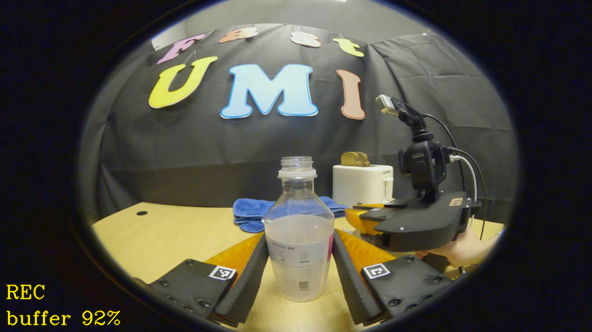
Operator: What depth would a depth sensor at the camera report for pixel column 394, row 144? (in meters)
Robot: Around 0.569 m.
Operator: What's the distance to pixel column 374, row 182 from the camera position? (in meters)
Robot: Around 0.381 m.
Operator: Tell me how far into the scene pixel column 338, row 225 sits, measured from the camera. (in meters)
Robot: Around 0.388 m.
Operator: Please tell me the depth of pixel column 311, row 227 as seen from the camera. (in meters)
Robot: Around 0.099 m.
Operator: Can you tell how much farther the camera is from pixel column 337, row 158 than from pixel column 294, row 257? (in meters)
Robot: Around 0.474 m.
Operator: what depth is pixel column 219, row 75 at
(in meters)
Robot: Around 0.448 m.
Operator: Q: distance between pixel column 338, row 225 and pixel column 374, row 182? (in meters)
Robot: Around 0.173 m.
